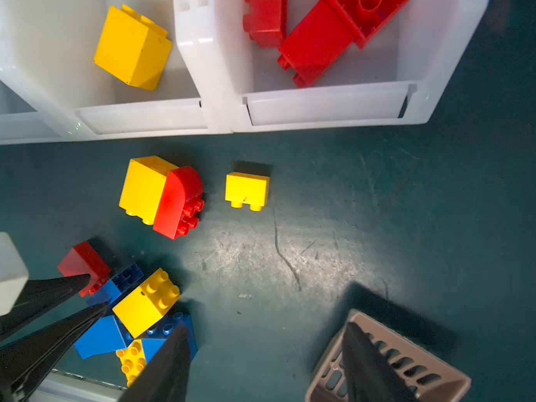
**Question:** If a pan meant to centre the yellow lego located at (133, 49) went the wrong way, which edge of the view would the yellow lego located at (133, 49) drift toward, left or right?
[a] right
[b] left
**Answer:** b

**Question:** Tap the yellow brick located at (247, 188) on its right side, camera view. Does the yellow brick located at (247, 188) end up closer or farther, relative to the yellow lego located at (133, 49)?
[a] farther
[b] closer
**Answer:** b

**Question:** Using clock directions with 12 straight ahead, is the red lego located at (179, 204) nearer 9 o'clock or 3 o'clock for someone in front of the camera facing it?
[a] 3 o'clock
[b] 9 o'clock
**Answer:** a

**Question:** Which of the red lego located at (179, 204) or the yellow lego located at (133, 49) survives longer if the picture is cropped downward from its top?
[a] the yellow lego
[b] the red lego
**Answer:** b

